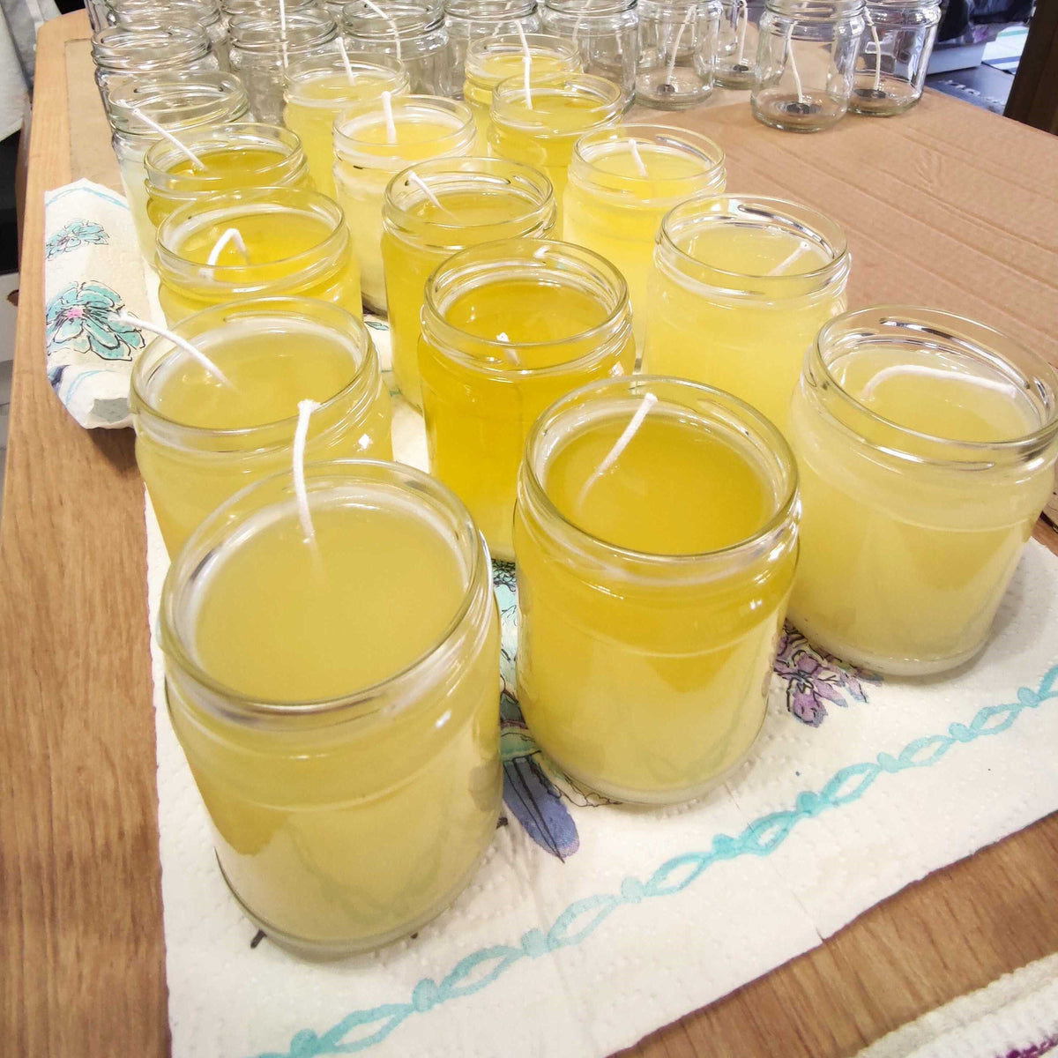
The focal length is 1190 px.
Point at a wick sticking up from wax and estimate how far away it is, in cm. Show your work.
Location: (300, 466)
Edges: (301, 400), (307, 541)
Apparent size = √((307 − 301)² + (541 − 400)²) = 141 px
Actual size ≈ 3.1 cm
Distance from the camera = focal length × actual size / apparent size = 1190 × 3.1 / 141 = 26.2 cm
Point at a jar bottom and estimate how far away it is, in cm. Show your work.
Location: (360, 942)
Edges: (264, 935), (476, 873)
Apparent size = √((476 − 264)² + (935 − 873)²) = 221 px
Actual size ≈ 4.8 cm
Distance from the camera = focal length × actual size / apparent size = 1190 × 4.8 / 221 = 25.8 cm
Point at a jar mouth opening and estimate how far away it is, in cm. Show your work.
Location: (286, 497)
Edges: (162, 646), (470, 517)
Apparent size = √((470 − 162)² + (646 − 517)²) = 334 px
Actual size ≈ 7.0 cm
Distance from the camera = focal length × actual size / apparent size = 1190 × 7.0 / 334 = 24.9 cm
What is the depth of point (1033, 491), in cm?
28.0
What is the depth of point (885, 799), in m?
0.282
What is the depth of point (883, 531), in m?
0.287
